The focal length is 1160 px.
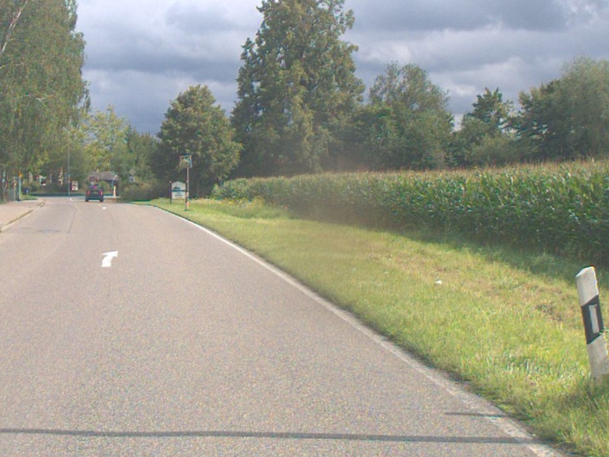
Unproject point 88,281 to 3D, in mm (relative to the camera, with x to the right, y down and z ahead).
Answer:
(-3495, 819, 18588)

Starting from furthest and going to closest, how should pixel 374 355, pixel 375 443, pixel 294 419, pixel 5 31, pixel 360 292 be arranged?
pixel 5 31, pixel 360 292, pixel 374 355, pixel 294 419, pixel 375 443

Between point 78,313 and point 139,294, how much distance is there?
2.68 metres

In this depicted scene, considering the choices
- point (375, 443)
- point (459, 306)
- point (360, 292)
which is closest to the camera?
point (375, 443)

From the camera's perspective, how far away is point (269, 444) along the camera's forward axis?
703cm

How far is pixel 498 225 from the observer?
29.8 meters

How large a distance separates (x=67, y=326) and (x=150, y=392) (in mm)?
4206

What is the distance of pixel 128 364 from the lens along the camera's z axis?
10194 millimetres

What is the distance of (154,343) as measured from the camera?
455 inches

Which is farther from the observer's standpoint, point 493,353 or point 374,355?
point 374,355

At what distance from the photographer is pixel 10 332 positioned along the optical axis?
12169mm

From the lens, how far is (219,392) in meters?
8.74

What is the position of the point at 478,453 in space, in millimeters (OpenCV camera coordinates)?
(1013, 1256, 6972)

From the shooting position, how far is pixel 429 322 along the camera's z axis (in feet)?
40.6

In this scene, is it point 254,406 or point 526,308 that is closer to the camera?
point 254,406

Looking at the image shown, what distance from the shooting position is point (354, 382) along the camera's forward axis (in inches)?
369

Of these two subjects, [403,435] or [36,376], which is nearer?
[403,435]

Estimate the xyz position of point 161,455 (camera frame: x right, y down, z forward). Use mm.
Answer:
(-833, 1261, 6751)

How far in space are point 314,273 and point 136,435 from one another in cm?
1248

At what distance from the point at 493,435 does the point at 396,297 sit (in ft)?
27.0

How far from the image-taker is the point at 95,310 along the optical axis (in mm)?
14557

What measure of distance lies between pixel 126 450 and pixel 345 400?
2.16 meters

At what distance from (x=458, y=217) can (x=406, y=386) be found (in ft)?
79.1
